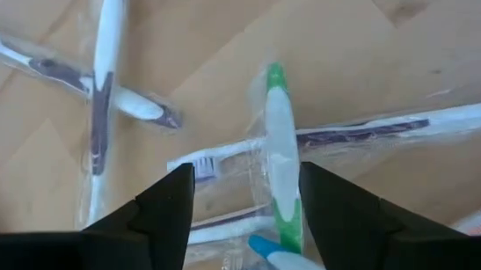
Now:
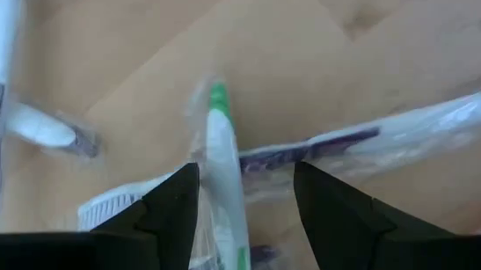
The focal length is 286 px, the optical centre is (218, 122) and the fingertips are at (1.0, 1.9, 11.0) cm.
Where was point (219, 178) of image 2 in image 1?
[278, 144]
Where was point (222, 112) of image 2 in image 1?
[281, 89]
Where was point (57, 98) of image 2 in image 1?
[149, 82]
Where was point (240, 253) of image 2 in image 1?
[295, 206]
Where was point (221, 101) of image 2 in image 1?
[279, 81]
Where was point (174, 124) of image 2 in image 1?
[240, 102]
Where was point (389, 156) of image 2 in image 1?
[435, 138]
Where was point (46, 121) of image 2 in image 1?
[141, 100]
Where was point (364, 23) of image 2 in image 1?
[408, 11]
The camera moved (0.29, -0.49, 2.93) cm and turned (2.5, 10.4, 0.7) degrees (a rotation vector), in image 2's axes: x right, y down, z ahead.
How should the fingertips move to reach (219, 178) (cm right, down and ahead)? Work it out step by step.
In image 1: (278, 144)
Lens distortion: small
With the camera's turn undone = (278, 144) rotated by (-2.5, -10.4, -0.7) degrees = (226, 156)
Parallax in y = 156 - 178 = -22 px
Pixels from centre = 156 - 122 = 34 px
Depth = (focal length * move down - pixels from centre * move ahead) / parallax = (286 * (-0.49) - 34 * 2.93) / (-22) = (-140.14 - 99.62) / (-22) = -239.76 / (-22) = 10.9 cm
Right of the camera = (x - centre x) * depth / focal length = (219 - 218) * 10.9 / 286 = 0.0 cm
Down from the camera = (y - centre y) * depth / focal length = (178 - 122) * 10.9 / 286 = 2.1 cm
From the fingertips = (right, down, depth) - fingertips = (0.0, 2.1, 10.9) - (1.0, 1.9, 11.0) = (-1.0, 0.2, -0.1) cm
Between the fingers? yes
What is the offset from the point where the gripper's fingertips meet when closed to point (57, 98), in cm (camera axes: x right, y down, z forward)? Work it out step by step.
In image 1: (149, 82)
Lens distortion: small
With the camera's turn undone = (149, 82) rotated by (-2.5, -10.4, -0.7) degrees = (91, 94)
Parallax in x = 91 - 57 = 34 px
Pixels from centre = 91 - 218 = -127 px
Depth = (focal length * move right - pixels from centre * move ahead) / parallax = (286 * 0.29 - (-127) * 2.93) / 34 = (82.94 - (-372.11)) / 34 = 455.05 / 34 = 13.4 cm
Right of the camera = (x - centre x) * depth / focal length = (57 - 218) * 13.4 / 286 = -7.5 cm
Down from the camera = (y - centre y) * depth / focal length = (98 - 122) * 13.4 / 286 = -1.1 cm
From the fingertips = (right, down, depth) - fingertips = (-7.5, -1.1, 13.4) - (1.0, 1.9, 11.0) = (-8.5, -3.0, 2.4) cm
Between the fingers? no
